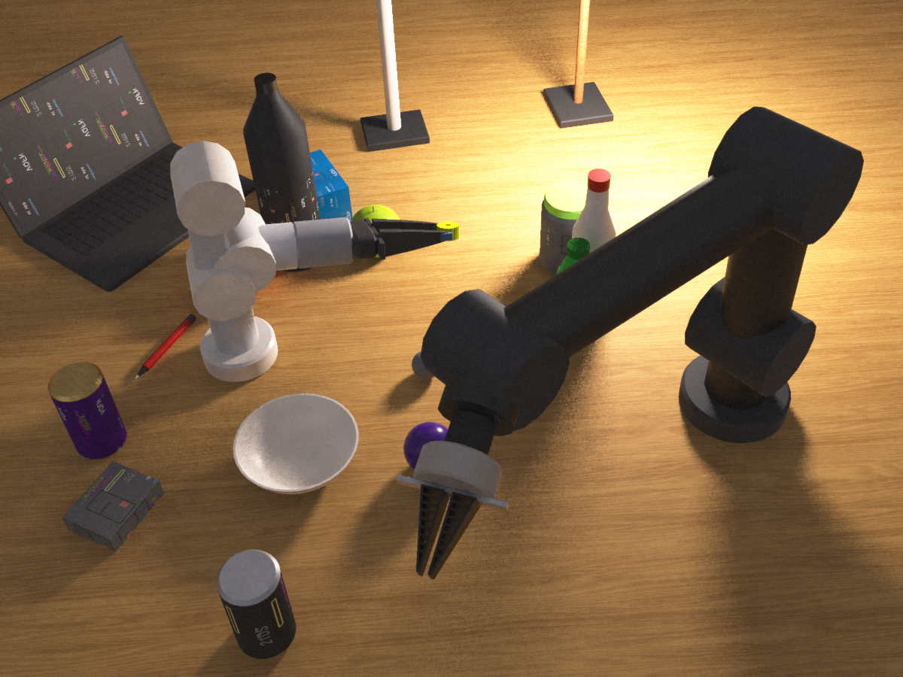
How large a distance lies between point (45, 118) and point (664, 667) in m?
1.25

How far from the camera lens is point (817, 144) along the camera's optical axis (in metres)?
0.99

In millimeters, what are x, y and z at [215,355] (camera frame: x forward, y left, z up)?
(1362, 325, -23)

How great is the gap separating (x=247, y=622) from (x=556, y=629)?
0.34 metres

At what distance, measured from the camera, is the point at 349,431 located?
1.27 m

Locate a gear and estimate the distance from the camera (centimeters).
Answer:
(449, 228), 134.7 centimeters

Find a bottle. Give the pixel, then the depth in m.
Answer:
(279, 158), 1.384 m

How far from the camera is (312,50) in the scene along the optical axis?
6.605 ft

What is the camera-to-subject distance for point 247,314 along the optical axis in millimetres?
1331

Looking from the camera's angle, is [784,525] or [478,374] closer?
[478,374]

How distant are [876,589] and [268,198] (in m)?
0.95

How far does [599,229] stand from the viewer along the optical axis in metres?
1.33

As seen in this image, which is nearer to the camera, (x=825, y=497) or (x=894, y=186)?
(x=825, y=497)

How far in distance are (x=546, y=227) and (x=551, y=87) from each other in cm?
50.7

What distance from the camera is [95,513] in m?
1.19

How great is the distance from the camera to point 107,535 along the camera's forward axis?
46.01 inches

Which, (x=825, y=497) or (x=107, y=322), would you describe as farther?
(x=107, y=322)

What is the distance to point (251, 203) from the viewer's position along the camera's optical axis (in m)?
1.66

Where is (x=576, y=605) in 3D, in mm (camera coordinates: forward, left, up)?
(1116, -140, -301)
